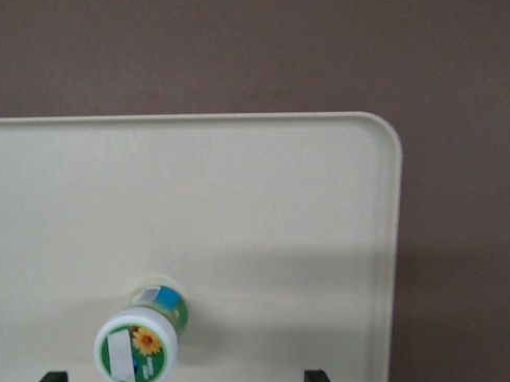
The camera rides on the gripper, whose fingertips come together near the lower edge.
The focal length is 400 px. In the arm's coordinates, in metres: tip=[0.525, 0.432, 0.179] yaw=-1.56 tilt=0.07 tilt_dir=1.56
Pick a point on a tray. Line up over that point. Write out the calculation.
Tray: at (265, 214)
Where the gripper would land: (219, 271)
Gap right in the picture ≈ 0.039 m
Gap up in the picture ≈ 0.048 m
Picture right, in the arm's axes = (cos(yaw), sin(yaw)) = (cos(-1.56), sin(-1.56)) = (0.011, -1.000)
Picture up, in the arm's axes = (-sin(yaw), cos(yaw)) = (1.000, 0.011)
Move = gap right × picture right + gap up × picture up = 0.039 × (0.011, -1.000) + 0.048 × (1.000, 0.011) = (0.048, -0.038) m
Goal = tip + move = (0.525, 0.432) + (0.048, -0.038) = (0.573, 0.394) m
Distance to move = √(0.048² + (-0.038)²) = 0.061 m
Already lined up (within 0.02 m)? 0.061 ≥ 0.02, so no
